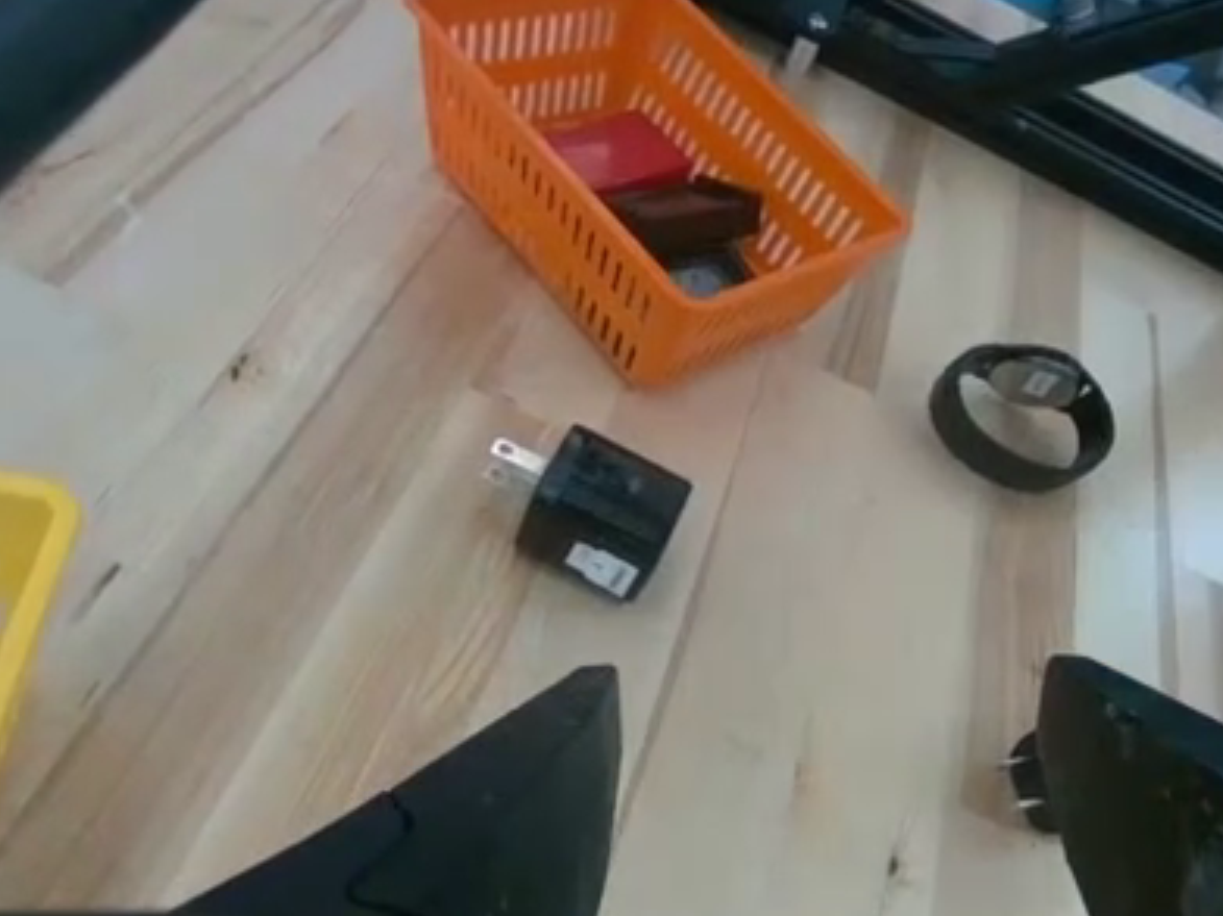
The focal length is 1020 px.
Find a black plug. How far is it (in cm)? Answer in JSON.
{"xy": [608, 495], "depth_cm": 27.4}
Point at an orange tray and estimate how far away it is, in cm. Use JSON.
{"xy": [552, 51], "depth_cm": 38.1}
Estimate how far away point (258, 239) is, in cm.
31.8
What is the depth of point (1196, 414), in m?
0.462
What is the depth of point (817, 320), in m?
0.399
